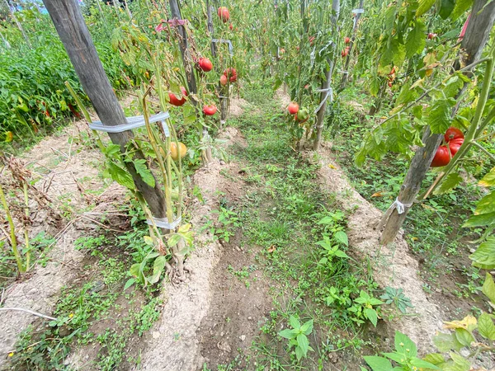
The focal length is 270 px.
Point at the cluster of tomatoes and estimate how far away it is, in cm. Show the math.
Pixel: (448, 147)
Edge pixels: (436, 166), (459, 129)
Apparent span = √((459 - 436)² + (166 - 129)²) = 44 px
True span ≈ 13.2 cm
Depth = focal length × true span / apparent span = 270 × 13.2 / 44 = 81.0 cm
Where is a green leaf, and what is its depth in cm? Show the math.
Pixel: (416, 39)
Edge pixels: (410, 57), (421, 21)
Apparent span = √((421 - 410)² + (57 - 21)²) = 38 px
True span ≈ 9.2 cm
Depth = focal length × true span / apparent span = 270 × 9.2 / 38 = 65.4 cm
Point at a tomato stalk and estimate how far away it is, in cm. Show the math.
Pixel: (474, 123)
Edge pixels: (433, 190), (494, 45)
Apparent span = √((494 - 433)² + (190 - 45)²) = 157 px
True span ≈ 36.6 cm
Depth = focal length × true span / apparent span = 270 × 36.6 / 157 = 62.9 cm
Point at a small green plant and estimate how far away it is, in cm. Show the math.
Pixel: (298, 336)
Edge pixels: (293, 316), (302, 357)
Apparent span = √((302 - 293)² + (357 - 316)²) = 42 px
True span ≈ 13.0 cm
Depth = focal length × true span / apparent span = 270 × 13.0 / 42 = 83.6 cm
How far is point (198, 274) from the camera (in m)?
1.05
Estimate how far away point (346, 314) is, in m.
0.93
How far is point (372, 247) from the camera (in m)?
1.08
